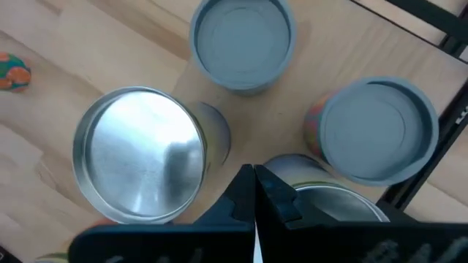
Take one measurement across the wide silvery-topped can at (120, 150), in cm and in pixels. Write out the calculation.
Actual span ≈ 6.5 cm
Endpoints: (75, 138), (203, 174)
Apparent span = √((203 - 75)² + (174 - 138)²) = 133 px
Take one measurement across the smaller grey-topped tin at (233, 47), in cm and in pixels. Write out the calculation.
Actual span ≈ 6.2 cm
Endpoints: (191, 47), (293, 47)
Apparent span = 293 - 191 = 102 px
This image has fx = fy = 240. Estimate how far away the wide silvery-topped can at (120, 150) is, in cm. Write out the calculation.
Distance from the camera = focal length × actual span / apparent span = 240 × 6.5 / 133 = 11.7 cm
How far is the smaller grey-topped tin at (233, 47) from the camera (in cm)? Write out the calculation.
Distance from the camera = focal length × actual span / apparent span = 240 × 6.2 / 102 = 14.6 cm
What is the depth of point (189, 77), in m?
0.211
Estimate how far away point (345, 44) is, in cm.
19.3
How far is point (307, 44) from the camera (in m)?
0.198
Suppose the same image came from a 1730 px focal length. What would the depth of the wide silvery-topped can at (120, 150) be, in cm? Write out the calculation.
Distance from the camera = focal length × actual span / apparent span = 1730 × 6.5 / 133 = 84.5 cm
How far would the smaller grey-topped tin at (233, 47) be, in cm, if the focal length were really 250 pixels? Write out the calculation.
Distance from the camera = focal length × actual span / apparent span = 250 × 6.2 / 102 = 15.2 cm
